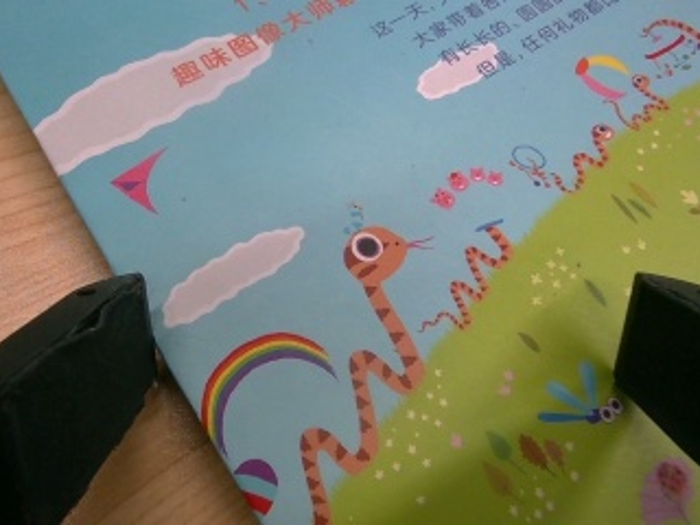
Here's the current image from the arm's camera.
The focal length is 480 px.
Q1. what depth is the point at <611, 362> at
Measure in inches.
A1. 3.5 inches

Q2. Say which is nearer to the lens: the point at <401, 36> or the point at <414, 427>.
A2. the point at <414, 427>

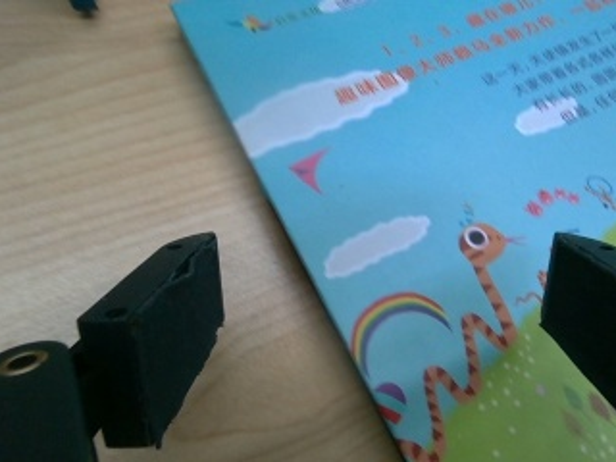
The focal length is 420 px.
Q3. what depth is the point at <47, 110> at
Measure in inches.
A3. 5.4 inches

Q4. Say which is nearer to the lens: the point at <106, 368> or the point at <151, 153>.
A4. the point at <106, 368>

